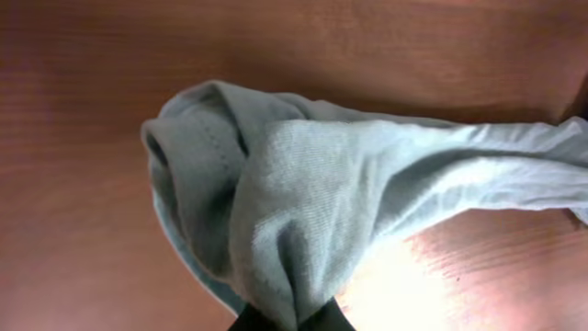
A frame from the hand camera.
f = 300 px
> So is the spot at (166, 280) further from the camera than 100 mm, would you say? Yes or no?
yes
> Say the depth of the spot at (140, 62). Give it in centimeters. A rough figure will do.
18 cm
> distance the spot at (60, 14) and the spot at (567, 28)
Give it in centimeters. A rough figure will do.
45 cm
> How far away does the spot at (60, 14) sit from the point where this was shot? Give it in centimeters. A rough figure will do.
16 cm
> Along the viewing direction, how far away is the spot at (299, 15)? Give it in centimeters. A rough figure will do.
21 cm
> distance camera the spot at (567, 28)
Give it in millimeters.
316 mm
